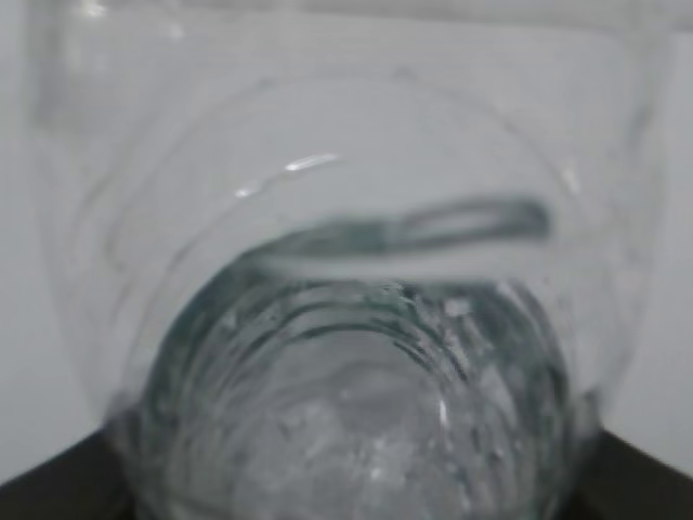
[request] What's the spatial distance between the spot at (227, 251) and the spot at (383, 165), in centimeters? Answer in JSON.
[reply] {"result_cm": 9.7}
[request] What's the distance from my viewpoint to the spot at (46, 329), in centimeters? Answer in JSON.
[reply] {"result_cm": 19.6}
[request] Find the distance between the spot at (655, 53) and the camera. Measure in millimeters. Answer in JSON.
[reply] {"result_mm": 321}
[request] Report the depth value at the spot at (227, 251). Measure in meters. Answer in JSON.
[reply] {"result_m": 0.223}
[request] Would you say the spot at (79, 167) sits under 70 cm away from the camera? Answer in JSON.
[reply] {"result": true}
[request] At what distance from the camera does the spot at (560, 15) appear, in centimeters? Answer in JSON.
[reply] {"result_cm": 37.1}
